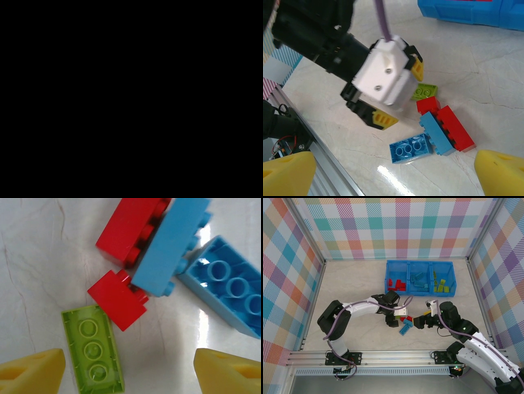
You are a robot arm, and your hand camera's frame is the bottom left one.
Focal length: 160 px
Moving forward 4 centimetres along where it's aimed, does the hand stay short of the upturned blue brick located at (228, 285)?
no
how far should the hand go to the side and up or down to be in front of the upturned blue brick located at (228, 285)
Needs 6.2 centimetres to the right and 3.5 centimetres up to point at the upturned blue brick located at (228, 285).
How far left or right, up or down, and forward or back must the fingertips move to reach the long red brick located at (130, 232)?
Move 0.1 centimetres to the right, 6.5 centimetres up and 2.9 centimetres forward.
